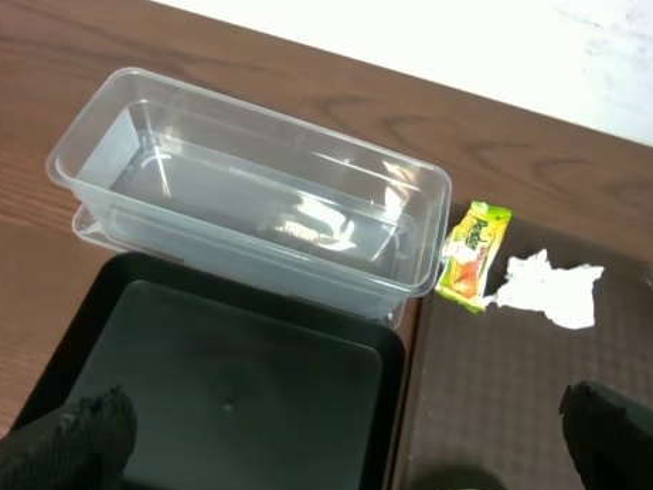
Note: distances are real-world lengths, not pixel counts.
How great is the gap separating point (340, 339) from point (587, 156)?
0.434m

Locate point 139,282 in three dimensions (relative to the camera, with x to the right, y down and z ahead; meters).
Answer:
(-0.169, 0.034, 0.425)

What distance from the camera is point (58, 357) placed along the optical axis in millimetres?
359

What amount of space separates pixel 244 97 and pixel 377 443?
1.347 ft

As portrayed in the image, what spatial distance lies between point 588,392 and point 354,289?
29.7 cm

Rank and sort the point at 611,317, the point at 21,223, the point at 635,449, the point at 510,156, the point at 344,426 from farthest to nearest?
the point at 510,156
the point at 611,317
the point at 21,223
the point at 344,426
the point at 635,449

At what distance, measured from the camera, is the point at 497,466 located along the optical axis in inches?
15.75

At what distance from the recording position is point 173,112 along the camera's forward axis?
450mm

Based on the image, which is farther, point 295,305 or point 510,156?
point 510,156

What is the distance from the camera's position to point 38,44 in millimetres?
547

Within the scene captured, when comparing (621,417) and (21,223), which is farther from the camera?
(21,223)

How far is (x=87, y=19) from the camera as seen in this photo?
57.7 cm

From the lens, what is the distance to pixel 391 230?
19.42 inches

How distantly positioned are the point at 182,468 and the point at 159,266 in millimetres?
166

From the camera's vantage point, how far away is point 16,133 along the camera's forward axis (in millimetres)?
486

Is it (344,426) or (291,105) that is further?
(291,105)

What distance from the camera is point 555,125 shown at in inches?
24.54

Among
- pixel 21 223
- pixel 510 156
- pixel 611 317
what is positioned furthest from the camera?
pixel 510 156

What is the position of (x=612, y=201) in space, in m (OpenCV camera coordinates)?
(0.368, -0.056, 0.573)

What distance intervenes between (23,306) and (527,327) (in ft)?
1.563

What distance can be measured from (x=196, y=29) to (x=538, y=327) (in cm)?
55.0

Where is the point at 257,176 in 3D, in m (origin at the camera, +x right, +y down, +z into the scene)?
(-0.074, -0.073, 0.496)

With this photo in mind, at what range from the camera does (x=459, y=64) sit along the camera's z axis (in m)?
0.593
